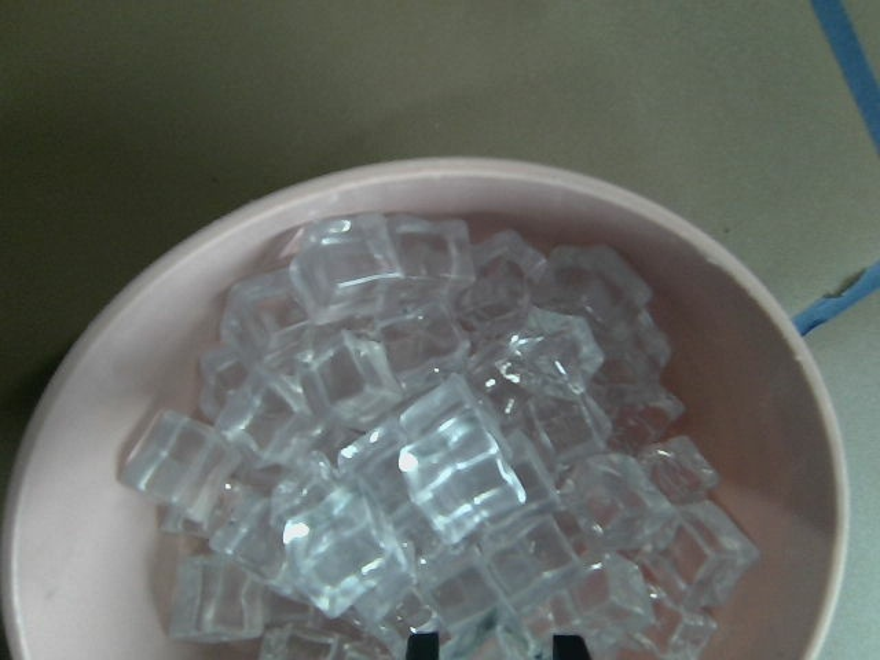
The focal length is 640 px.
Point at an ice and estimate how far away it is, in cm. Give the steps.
Position in the image: (217, 598)
Opposite edges: (173, 598), (261, 598)
Span in pixels = 261 - 173 = 88 px
Physical span: about 2.6 cm
Distance = focal length * physical span / span in pixels = 640 * 2.6 / 88 = 18.9 cm
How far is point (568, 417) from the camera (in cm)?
19.1
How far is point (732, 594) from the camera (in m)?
0.191
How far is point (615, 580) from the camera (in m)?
0.188
